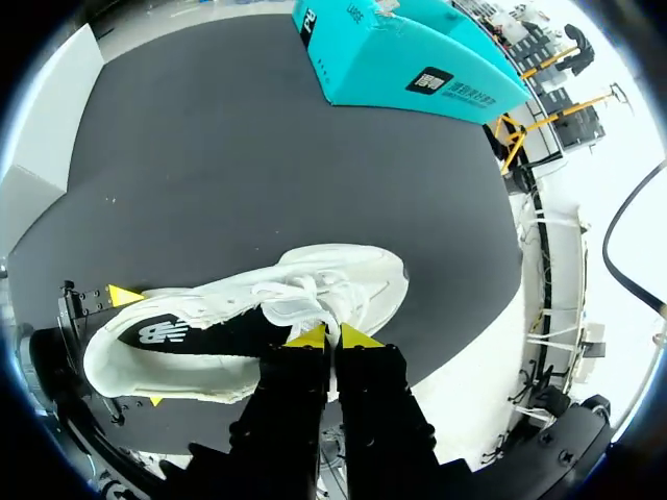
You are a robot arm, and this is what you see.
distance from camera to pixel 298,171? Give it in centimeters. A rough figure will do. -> 23 cm
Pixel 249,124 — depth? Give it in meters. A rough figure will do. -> 0.22 m
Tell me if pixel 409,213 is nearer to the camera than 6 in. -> no
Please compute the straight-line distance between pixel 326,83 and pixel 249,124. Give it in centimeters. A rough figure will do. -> 11 cm
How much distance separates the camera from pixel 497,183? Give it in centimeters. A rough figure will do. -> 36 cm
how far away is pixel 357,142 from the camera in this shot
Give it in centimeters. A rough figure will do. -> 26 cm
